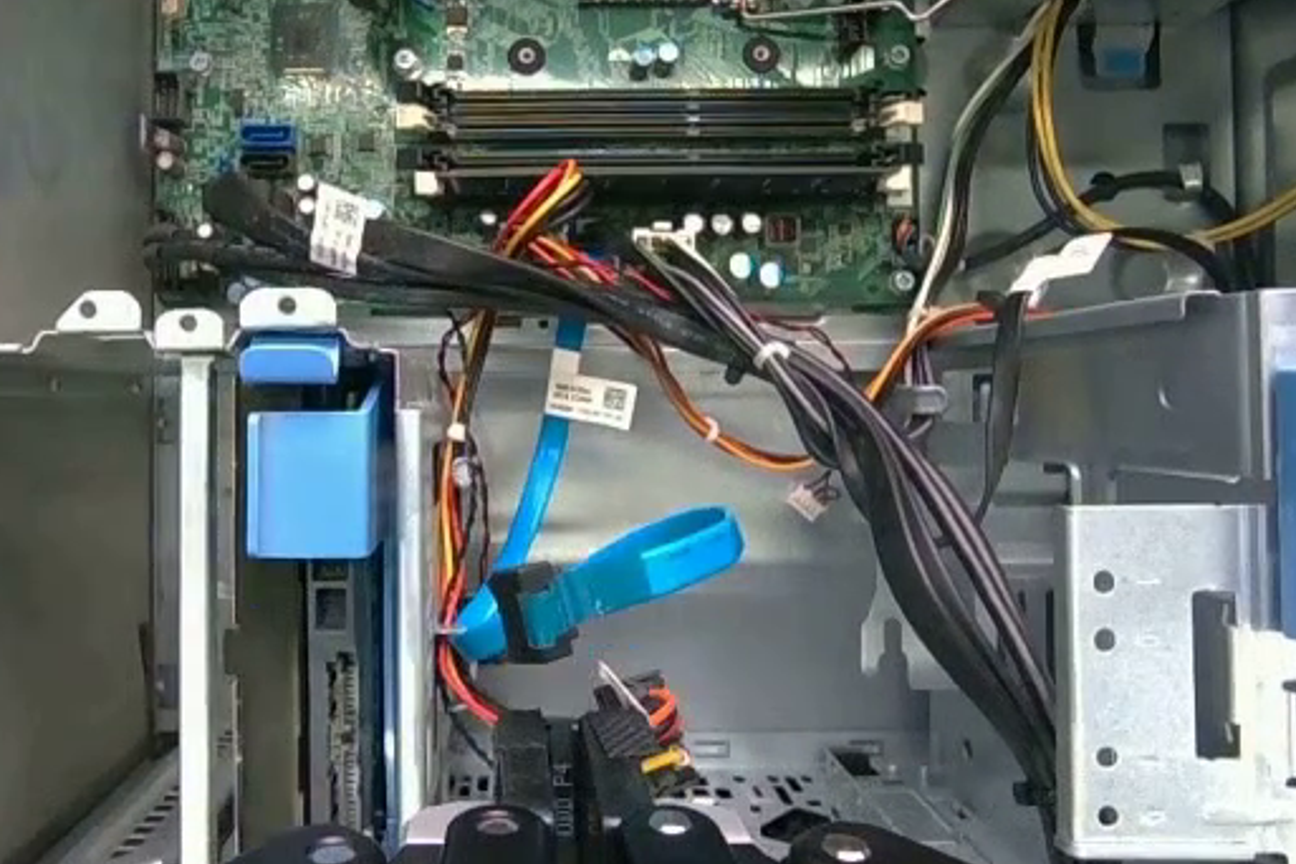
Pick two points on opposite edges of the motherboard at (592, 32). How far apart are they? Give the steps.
Physical size: about 24.4 cm
Edge pixels: (157, 32), (915, 32)
Size in pixels = 915 - 157 = 758 px
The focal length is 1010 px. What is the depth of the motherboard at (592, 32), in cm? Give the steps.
Depth = focal length * physical size / size in pixels = 1010 * 24.4 / 758 = 32.5 cm
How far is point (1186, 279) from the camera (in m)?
0.327
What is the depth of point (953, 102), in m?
0.327
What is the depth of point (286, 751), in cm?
18.2
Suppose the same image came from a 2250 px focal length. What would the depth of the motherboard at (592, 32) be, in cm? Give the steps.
Depth = focal length * physical size / size in pixels = 2250 * 24.4 / 758 = 72.4 cm
